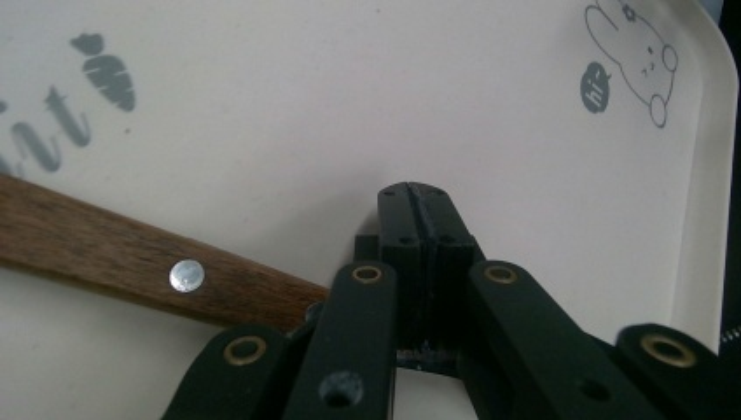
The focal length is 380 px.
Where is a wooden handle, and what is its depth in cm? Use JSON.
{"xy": [131, 261], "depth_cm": 7.9}
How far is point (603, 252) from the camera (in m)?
0.15
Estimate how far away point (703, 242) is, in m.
0.18
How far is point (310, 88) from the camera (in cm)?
11.2
